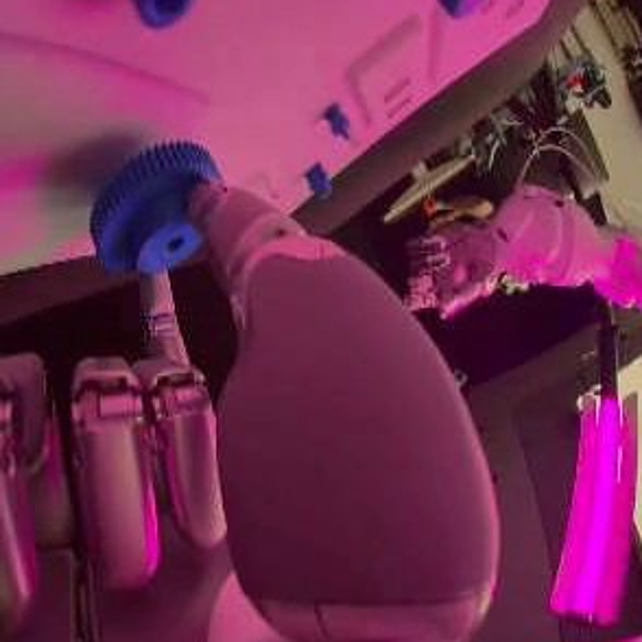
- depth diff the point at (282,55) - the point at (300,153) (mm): -115
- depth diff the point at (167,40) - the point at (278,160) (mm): -148
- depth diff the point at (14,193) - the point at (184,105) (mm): -37
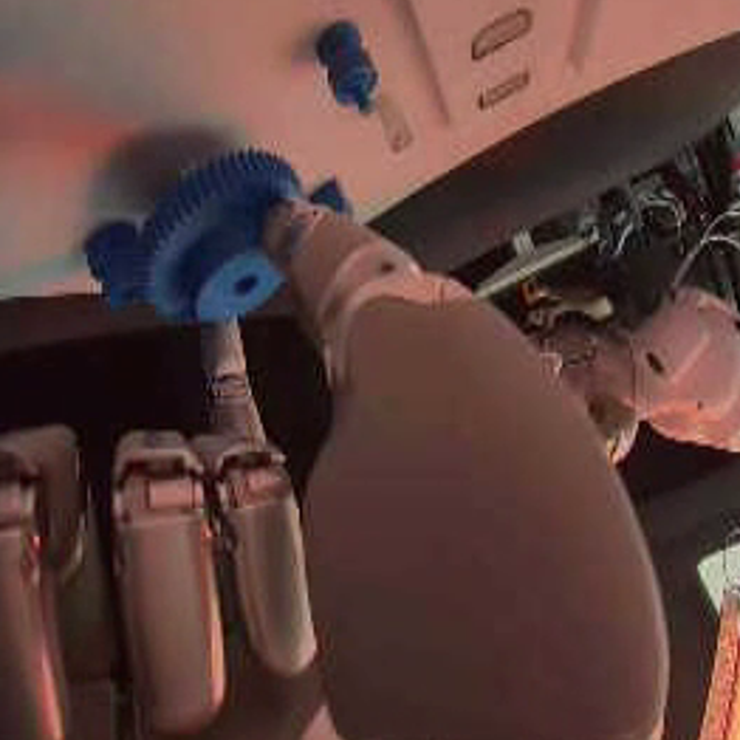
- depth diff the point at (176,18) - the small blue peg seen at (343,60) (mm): -28
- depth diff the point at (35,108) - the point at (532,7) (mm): -39
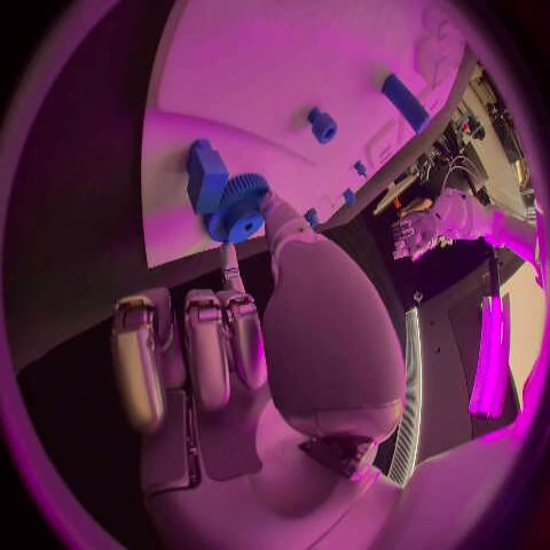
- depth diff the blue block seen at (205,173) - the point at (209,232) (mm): -60
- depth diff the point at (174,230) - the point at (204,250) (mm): -55
